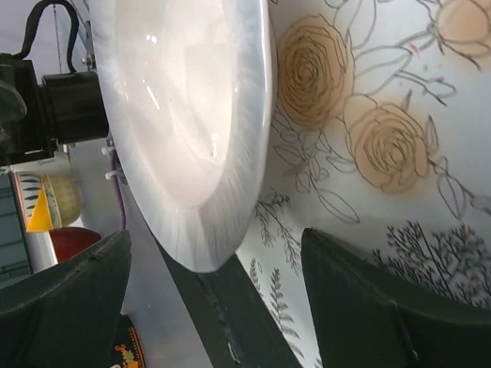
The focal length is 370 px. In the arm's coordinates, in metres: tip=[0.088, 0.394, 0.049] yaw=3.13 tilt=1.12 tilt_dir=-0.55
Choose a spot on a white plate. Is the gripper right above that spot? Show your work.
White plate: pixel (182, 38)
Going straight down, the gripper lands at: (215, 239)
Gap right in the image ≈ -0.078 m
Gap up in the image ≈ 0.076 m
Image right, in the arm's axes = (cos(yaw), sin(yaw)) = (cos(3.13), sin(3.13)) = (-1.000, 0.012)
Image up, in the arm's axes = (-sin(yaw), cos(yaw)) = (-0.012, -1.000)
Move = gap right × image right + gap up × image up = -0.078 × (-1.000, 0.012) + 0.076 × (-0.012, -1.000) = (0.077, -0.077) m
New position = tip + move = (0.088, 0.394) + (0.077, -0.077) = (0.165, 0.317) m
Length of the move = √(0.077² + (-0.077)²) = 0.109 m
Lined up (within 0.02 m)? 0.109 ≥ 0.02, so no
